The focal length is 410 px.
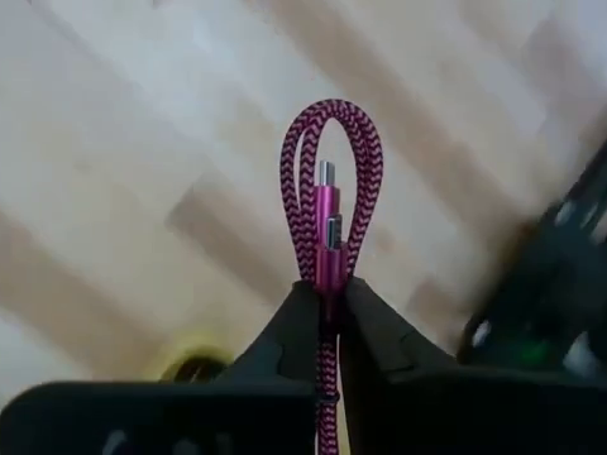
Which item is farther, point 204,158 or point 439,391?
point 204,158

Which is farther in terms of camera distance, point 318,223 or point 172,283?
point 172,283

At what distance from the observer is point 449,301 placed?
0.957 feet

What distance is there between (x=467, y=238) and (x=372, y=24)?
6.16 inches

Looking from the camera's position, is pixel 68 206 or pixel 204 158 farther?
pixel 204 158

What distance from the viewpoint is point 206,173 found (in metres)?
0.228

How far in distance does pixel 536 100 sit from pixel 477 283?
0.470 feet

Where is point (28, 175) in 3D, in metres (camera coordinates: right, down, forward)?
(-0.137, -0.026, 0.196)

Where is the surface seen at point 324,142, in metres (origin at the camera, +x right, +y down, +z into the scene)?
(0.012, -0.051, 0.250)

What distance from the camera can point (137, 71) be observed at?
8.40 inches

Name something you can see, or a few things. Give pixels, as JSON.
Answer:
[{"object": "magenta USB-C cable", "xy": [331, 190]}]

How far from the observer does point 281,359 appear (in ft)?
0.214

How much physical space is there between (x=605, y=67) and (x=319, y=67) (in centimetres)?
24.5

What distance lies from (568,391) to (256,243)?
211 mm

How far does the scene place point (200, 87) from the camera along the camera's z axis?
0.740 feet

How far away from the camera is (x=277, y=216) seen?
0.244m

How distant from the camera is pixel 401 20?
27.0 cm

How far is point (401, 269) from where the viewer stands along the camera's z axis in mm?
277
